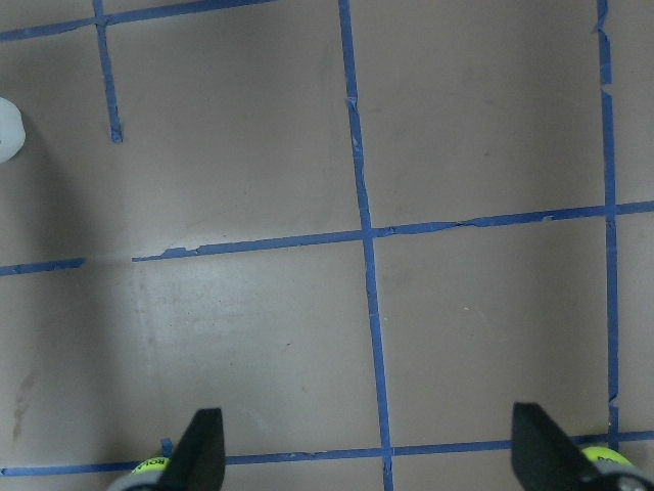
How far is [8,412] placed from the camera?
542mm

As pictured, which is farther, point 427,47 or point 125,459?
point 125,459

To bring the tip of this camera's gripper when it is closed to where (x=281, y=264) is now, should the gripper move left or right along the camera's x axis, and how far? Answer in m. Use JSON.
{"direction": "left", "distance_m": 0.065}

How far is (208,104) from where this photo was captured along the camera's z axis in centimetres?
47.4

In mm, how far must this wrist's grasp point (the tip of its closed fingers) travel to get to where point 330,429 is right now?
386

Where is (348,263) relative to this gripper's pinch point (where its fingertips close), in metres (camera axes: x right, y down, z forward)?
(0.006, -0.038, 0.328)

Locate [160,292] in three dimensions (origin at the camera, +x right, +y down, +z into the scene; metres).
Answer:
(-0.185, 0.053, 0.507)

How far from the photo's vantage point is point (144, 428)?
1.747 feet

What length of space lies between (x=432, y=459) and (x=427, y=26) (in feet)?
1.47

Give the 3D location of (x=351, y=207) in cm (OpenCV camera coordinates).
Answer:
(1.8, -3.6, 47.9)

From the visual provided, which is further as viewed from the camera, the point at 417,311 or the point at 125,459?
the point at 125,459

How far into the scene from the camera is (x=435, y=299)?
0.49 metres

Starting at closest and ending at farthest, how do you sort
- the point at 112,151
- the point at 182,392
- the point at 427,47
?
the point at 427,47 → the point at 112,151 → the point at 182,392

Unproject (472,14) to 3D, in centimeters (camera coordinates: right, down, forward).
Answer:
(13.1, -21.4, 44.4)

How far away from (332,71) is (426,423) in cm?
37.9

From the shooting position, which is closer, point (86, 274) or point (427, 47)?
point (427, 47)

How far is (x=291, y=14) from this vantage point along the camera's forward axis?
1.494ft

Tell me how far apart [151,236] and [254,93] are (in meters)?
0.18

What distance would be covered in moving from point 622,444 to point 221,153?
0.52 meters

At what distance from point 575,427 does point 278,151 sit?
0.42m

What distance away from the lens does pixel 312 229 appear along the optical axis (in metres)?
0.48

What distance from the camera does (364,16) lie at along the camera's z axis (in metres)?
0.45

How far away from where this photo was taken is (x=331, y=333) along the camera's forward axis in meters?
0.50

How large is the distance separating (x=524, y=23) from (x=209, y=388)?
48.9cm

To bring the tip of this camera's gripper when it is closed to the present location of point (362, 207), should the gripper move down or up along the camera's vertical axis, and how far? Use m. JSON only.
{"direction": "up", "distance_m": 0.096}

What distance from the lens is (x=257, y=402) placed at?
518 millimetres

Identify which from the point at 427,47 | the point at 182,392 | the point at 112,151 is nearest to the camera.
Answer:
the point at 427,47
